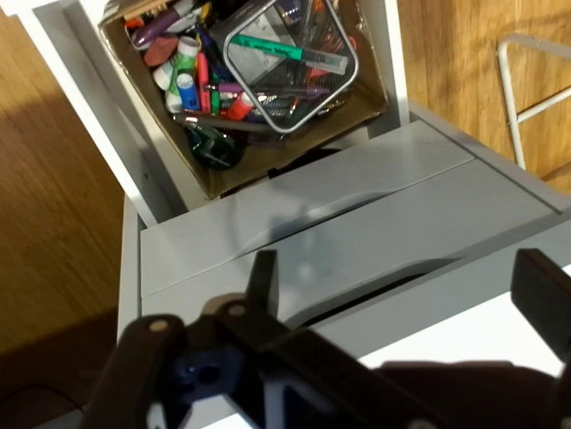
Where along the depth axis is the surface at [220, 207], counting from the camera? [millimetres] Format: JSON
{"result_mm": 455}
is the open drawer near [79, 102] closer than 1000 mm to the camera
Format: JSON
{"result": true}
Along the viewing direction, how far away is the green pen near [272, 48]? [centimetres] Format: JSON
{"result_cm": 41.9}
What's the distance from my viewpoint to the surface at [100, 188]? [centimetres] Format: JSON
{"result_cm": 92.1}
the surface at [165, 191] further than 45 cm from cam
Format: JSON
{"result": true}
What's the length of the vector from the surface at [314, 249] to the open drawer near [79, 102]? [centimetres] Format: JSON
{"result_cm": 24.3}
